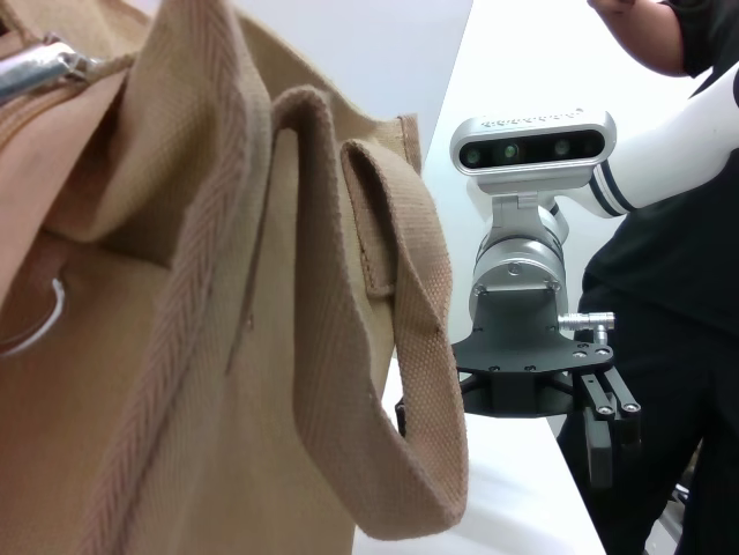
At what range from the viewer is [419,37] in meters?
0.736

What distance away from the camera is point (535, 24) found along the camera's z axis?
3.854 feet

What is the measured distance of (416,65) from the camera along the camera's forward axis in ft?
2.435

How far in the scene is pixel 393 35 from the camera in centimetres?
72.9

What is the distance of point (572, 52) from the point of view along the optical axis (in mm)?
1192

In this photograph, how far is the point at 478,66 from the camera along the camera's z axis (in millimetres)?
1165

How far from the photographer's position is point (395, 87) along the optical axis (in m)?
0.743

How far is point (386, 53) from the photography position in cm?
73.2

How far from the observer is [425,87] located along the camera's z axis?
2.465 ft
